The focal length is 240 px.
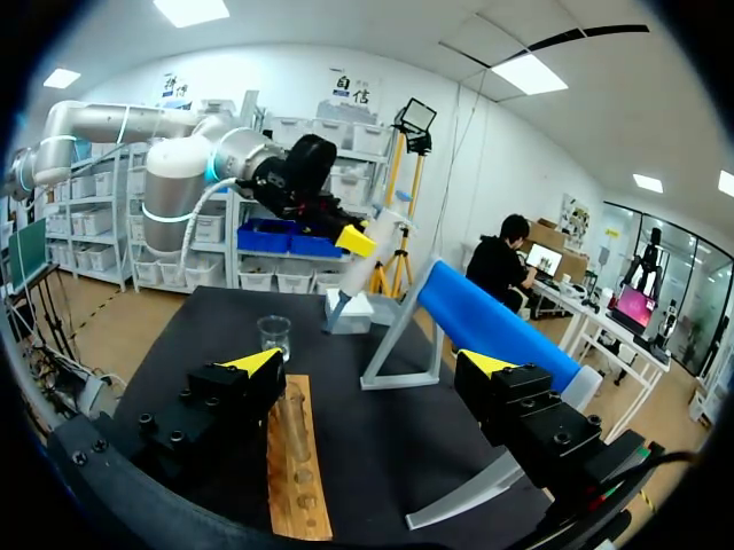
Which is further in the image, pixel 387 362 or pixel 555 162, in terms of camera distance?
pixel 555 162

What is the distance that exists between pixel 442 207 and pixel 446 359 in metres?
1.627

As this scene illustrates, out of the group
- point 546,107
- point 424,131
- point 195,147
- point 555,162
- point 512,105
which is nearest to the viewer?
point 195,147

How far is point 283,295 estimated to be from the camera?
0.724 m

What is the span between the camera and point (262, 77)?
165.0cm

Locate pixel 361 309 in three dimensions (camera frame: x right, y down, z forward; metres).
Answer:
(-0.025, 0.103, 0.595)

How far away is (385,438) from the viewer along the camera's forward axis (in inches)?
12.53

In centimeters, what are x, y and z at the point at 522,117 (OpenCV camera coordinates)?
(207.4, -208.0, 237.3)

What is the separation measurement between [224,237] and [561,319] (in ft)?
14.078

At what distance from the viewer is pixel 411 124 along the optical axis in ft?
4.996

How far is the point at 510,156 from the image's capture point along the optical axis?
2.556 metres

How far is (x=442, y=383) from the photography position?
459 millimetres

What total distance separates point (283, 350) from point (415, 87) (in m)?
2.700

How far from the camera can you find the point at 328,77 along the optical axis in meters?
1.817

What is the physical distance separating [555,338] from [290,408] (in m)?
3.064

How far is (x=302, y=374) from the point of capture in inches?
16.95

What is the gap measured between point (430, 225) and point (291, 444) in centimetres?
259.6

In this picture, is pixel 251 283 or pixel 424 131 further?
pixel 251 283

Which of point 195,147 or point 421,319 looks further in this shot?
point 421,319

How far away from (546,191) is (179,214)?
161.75 inches

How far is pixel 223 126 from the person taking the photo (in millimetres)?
295

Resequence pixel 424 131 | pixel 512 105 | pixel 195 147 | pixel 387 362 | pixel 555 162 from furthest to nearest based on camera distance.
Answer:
pixel 555 162 > pixel 512 105 > pixel 424 131 > pixel 387 362 > pixel 195 147

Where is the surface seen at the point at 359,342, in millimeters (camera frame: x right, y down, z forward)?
(-30, 179, 570)
